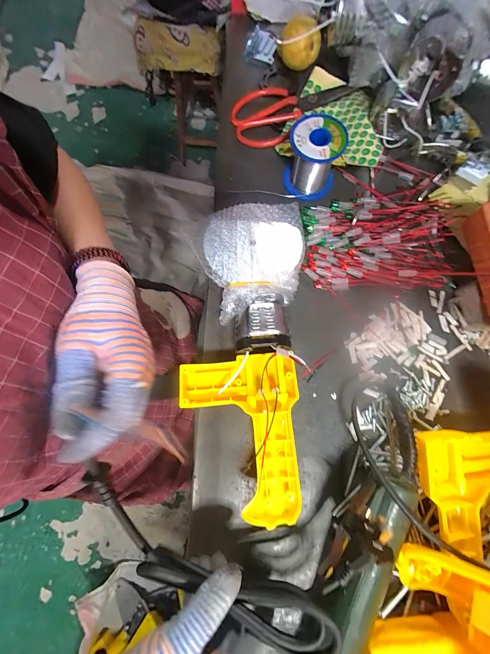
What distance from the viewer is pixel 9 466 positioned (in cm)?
17.6

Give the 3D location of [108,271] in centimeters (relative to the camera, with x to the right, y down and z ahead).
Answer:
(-11.7, -4.8, 22.6)

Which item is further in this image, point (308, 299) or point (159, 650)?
point (308, 299)

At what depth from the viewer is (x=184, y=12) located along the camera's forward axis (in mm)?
732

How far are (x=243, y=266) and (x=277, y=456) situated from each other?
0.20m

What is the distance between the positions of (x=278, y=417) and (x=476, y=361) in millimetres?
242

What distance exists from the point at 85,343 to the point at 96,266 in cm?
7.5

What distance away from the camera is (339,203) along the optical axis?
33.0 cm

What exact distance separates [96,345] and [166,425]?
224 mm

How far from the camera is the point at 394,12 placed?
285 mm

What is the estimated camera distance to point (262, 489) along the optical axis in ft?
0.77

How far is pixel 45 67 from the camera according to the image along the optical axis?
5.549ft

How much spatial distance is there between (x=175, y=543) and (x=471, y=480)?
1.00 meters

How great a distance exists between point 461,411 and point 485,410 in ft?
0.09

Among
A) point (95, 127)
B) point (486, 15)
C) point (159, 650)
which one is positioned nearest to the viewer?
point (159, 650)

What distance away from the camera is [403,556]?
0.21 metres

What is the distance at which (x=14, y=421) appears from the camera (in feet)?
0.58

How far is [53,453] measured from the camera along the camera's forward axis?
0.22 metres

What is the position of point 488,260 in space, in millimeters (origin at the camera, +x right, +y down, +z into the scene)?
(254, -69, 260)

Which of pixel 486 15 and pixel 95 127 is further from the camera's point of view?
pixel 95 127

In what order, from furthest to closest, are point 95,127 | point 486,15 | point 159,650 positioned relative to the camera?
1. point 95,127
2. point 486,15
3. point 159,650

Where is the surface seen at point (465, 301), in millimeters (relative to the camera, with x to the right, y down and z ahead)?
(261, -29, 294)

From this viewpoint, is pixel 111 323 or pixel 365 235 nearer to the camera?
pixel 111 323
